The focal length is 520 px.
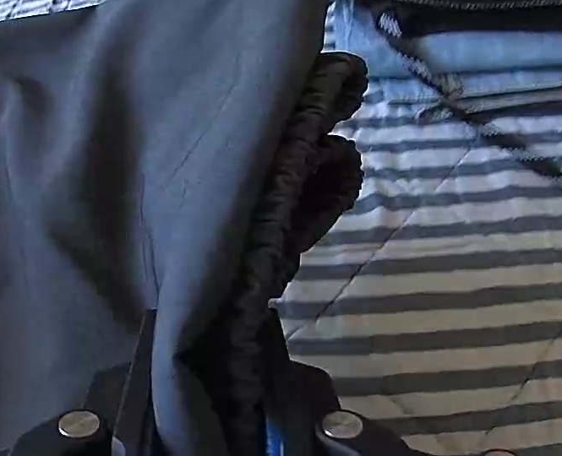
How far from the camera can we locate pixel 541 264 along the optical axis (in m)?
0.237

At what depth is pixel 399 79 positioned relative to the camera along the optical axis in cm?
30.7

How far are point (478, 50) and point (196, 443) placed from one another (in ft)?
0.903

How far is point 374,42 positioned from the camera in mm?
290

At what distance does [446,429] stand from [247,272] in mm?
155

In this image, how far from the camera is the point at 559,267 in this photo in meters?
0.234

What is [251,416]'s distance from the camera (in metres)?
0.087

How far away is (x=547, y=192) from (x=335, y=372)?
5.87 inches

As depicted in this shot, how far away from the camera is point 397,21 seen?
0.278 metres

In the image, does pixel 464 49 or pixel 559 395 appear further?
pixel 464 49

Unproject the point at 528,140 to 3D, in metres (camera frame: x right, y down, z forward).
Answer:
(0.147, -0.048, 0.279)

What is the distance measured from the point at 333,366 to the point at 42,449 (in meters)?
0.180

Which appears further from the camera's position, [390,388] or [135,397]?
[390,388]

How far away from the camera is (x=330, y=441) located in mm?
70

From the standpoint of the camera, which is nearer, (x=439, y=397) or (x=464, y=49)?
(x=439, y=397)

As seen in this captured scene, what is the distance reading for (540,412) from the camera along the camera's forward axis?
0.651 feet

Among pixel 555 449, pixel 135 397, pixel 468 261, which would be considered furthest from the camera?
pixel 468 261

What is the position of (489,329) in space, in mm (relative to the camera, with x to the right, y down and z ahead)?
(98, 48, 225)

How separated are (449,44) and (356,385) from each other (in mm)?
195

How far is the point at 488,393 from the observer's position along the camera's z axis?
209 millimetres

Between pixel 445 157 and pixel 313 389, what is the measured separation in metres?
0.228

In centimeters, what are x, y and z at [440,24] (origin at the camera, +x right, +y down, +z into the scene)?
(9.6, -11.4, 27.4)

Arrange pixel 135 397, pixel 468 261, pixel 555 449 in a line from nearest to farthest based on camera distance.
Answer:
pixel 135 397, pixel 555 449, pixel 468 261
